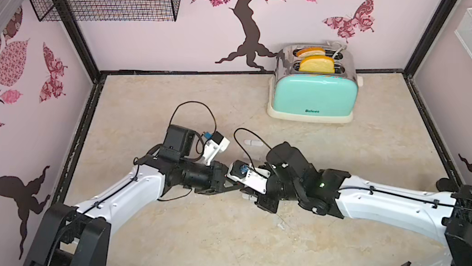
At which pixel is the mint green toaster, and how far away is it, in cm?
(310, 84), 97.1 cm
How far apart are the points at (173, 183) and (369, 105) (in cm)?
77.8
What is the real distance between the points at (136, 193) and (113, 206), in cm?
5.8
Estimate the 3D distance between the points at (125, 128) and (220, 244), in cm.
49.0
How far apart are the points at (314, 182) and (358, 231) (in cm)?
31.5
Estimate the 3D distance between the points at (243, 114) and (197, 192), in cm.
38.8
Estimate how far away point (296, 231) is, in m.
0.872
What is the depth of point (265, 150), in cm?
102.5
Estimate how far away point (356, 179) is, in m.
0.593
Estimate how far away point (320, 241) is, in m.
0.852
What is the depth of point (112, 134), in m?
1.069
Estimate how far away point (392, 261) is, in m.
0.827
